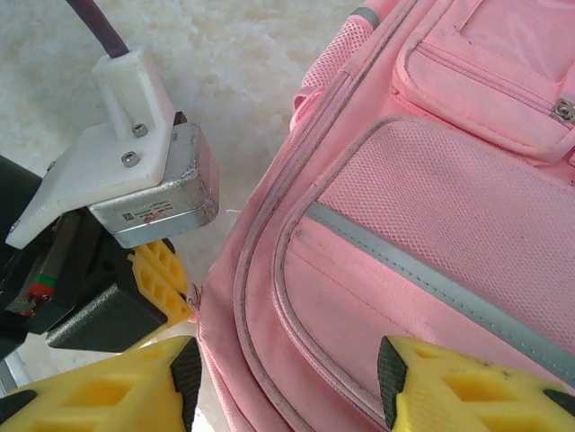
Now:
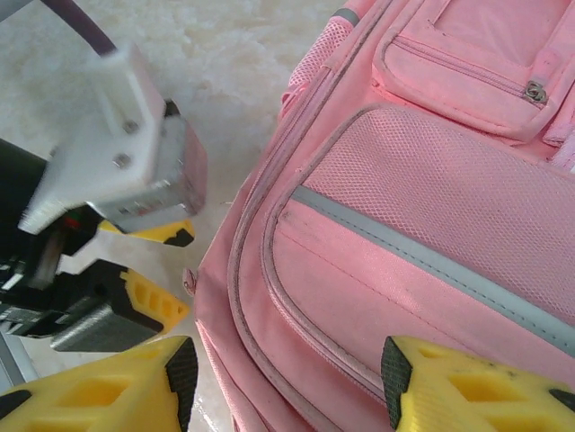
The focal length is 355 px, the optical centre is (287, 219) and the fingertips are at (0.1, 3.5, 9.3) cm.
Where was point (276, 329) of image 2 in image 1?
[284, 353]
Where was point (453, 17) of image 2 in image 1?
[480, 24]
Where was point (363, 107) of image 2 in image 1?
[383, 118]
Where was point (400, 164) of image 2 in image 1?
[420, 182]
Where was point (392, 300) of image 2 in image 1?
[410, 333]
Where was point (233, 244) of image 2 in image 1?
[240, 259]
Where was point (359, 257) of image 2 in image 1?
[376, 285]
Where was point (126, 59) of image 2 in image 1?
[138, 61]
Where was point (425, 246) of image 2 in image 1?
[448, 277]
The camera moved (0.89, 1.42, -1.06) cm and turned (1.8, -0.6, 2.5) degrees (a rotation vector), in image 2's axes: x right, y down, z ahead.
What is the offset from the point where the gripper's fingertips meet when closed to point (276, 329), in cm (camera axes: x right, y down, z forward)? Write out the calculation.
Same point in image 1: (284, 353)
Lens distortion: small
Without the rotation = (284, 353) rotated by (-1.8, 0.6, -2.5) degrees = (294, 366)
Shift in y = 366 − 329 = 37 px
Pixels from centre = 366 − 219 = 147 px
Depth = (focal length × move down − pixels from centre × move ahead) / shift = (355 × 1.42 − 147 × (-1.06)) / 37 = (504.1 − (-155.82)) / 37 = 659.92 / 37 = 17.8 cm
Right of the camera = (x − centre x) × depth / focal length = (276 − 287) × 17.8 / 355 = -0.6 cm
Down from the camera = (y − centre y) × depth / focal length = (329 − 219) × 17.8 / 355 = 5.5 cm
Offset = (right, down, depth) − fingertips = (-0.6, 5.5, 17.8) − (0.1, 3.5, 9.3) = (-0.7, 2.0, 8.5) cm
Between the fingers? no
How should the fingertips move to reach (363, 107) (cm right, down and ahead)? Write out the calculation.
Same point in image 1: (383, 118)
Lens distortion: small
Without the rotation = (383, 118) rotated by (-1.8, 0.6, -2.5) degrees = (382, 126)
Shift in x = 382 − 363 = 19 px
Pixels from centre = 382 − 287 = 95 px
Depth = (focal length × move right − pixels from centre × move ahead) / shift = (355 × 0.89 − 95 × (-1.06)) / 19 = (315.95 − (-100.7)) / 19 = 416.65 / 19 = 21.9 cm
Right of the camera = (x − centre x) × depth / focal length = (363 − 287) × 21.9 / 355 = 4.7 cm
Down from the camera = (y − centre y) × depth / focal length = (107 − 219) × 21.9 / 355 = -6.9 cm
Offset = (right, down, depth) − fingertips = (4.7, -6.9, 21.9) − (0.1, 3.5, 9.3) = (4.6, -10.4, 12.6) cm
Between the fingers? no
